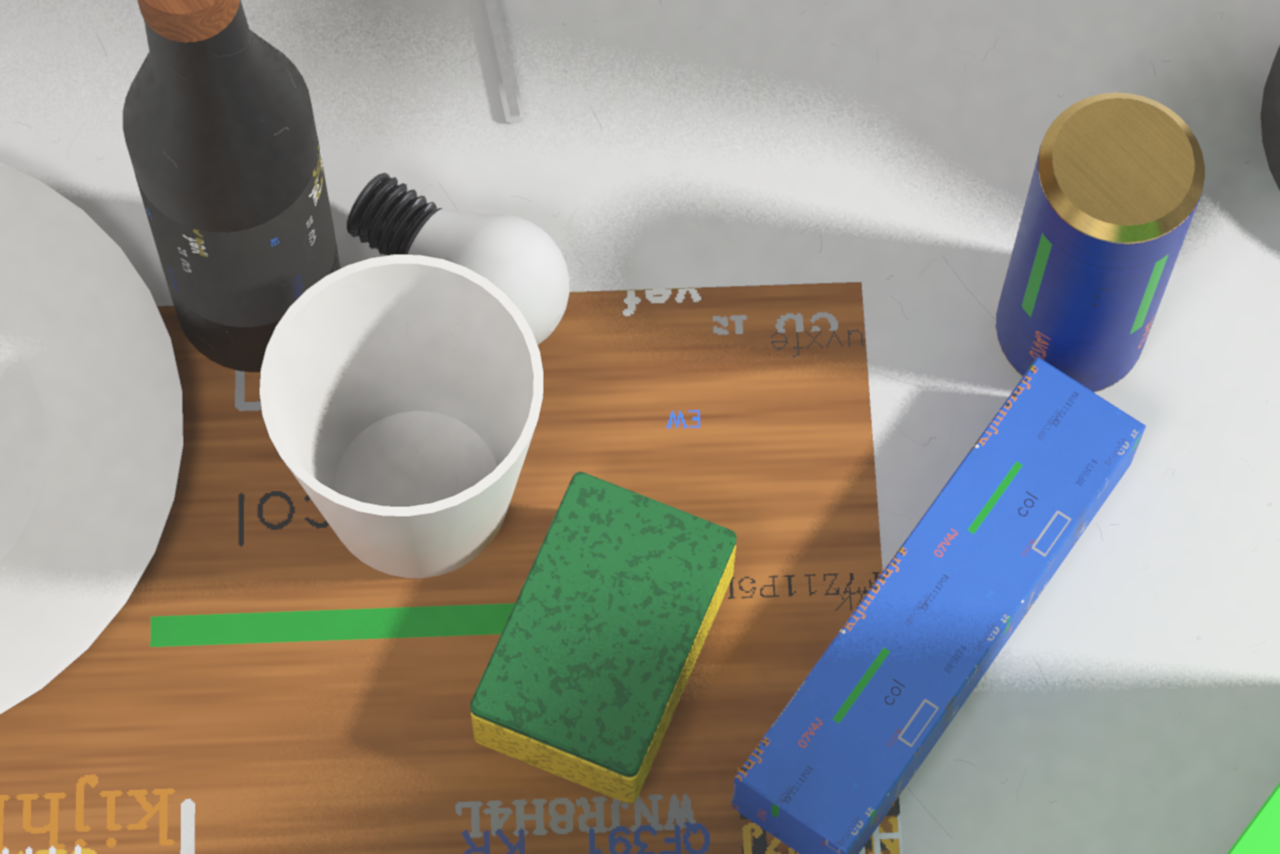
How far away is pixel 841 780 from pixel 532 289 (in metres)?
0.199

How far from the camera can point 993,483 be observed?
1120 millimetres

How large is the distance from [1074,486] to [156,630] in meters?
0.314

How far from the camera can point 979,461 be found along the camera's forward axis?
1123mm

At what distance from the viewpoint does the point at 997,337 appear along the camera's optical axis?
1.177 meters

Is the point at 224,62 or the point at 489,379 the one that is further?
the point at 489,379

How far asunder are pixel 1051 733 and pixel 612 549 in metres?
0.162

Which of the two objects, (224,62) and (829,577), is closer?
(224,62)

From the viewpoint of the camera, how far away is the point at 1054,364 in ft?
3.768

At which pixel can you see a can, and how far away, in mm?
(1099, 237), 1053 mm

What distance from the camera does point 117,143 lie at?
1.207 m

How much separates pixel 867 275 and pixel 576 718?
0.680 feet

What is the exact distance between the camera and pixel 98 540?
1.136 metres

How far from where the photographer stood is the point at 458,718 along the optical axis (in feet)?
3.700

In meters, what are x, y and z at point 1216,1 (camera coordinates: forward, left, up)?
(1.233, -0.212, 0.157)

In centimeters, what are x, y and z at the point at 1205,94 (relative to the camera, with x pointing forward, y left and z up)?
(121.9, -20.6, 12.1)

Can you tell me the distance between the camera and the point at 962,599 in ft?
3.625

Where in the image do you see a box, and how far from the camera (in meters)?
[937, 616], 1.103 meters
